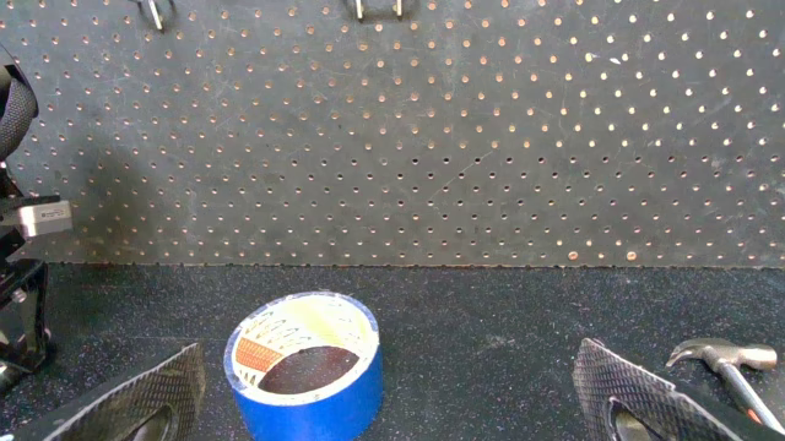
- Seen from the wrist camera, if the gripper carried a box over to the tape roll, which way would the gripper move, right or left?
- Left.
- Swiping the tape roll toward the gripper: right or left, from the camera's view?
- Right.
